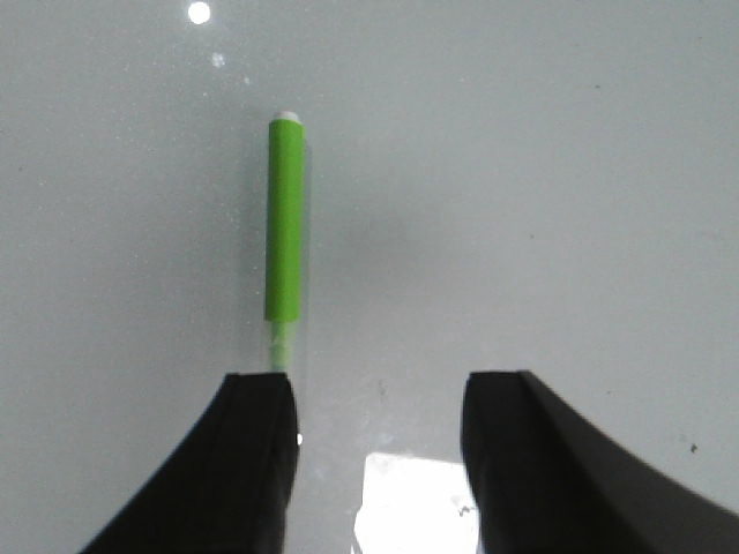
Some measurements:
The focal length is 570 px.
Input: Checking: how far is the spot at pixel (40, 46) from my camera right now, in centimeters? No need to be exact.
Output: About 27 centimeters
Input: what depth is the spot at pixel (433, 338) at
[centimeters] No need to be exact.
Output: About 27 centimeters
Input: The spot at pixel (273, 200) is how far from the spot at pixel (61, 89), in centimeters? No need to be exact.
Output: About 11 centimeters
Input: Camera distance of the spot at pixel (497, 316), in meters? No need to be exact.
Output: About 0.27 meters
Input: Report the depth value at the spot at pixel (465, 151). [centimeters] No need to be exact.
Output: About 28 centimeters
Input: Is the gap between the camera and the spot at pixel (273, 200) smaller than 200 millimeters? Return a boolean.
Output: False
